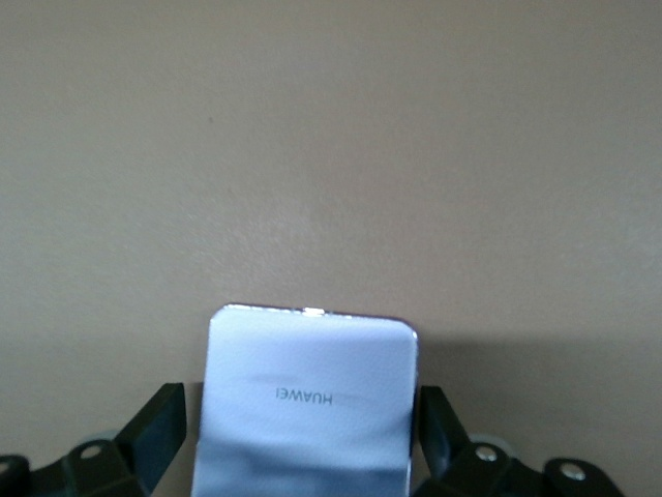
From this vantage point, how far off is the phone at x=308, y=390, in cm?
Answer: 14.0 cm
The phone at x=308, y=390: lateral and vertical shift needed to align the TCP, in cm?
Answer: 0.2 cm right and 1.3 cm up
